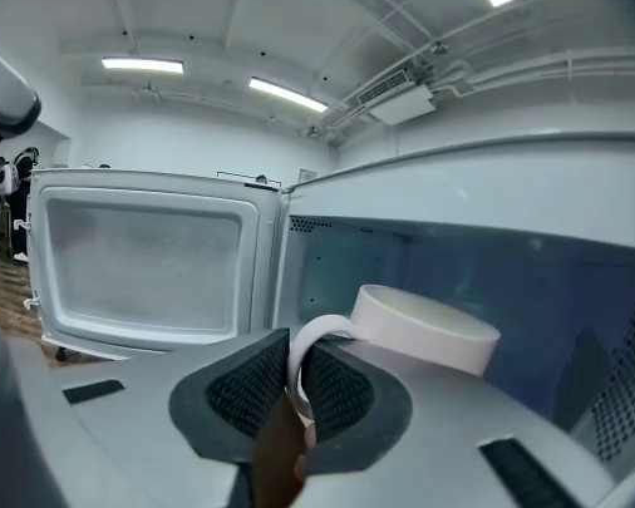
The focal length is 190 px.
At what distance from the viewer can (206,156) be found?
3002mm

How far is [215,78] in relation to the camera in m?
2.160

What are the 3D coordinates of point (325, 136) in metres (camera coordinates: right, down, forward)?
(0.224, -2.697, 3.909)

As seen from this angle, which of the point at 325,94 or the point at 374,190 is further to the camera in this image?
the point at 325,94

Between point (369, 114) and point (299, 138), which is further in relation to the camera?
point (299, 138)

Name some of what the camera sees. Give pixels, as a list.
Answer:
- cup [423, 328]

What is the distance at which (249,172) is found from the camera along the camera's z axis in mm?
3463

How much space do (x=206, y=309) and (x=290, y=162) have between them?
4187mm

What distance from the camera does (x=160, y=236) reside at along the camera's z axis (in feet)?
0.559

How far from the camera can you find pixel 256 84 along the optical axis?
6.318ft

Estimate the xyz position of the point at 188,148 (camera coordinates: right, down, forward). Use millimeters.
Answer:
(-2401, -1979, 2806)

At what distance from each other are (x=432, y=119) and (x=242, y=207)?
11.142ft

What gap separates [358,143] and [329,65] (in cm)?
180.4

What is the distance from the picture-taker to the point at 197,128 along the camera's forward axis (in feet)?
9.127

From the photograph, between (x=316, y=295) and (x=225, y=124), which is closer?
(x=316, y=295)

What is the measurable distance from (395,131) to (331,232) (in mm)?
3646

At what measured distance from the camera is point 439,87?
159.5cm

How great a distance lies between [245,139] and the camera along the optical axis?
3273 millimetres
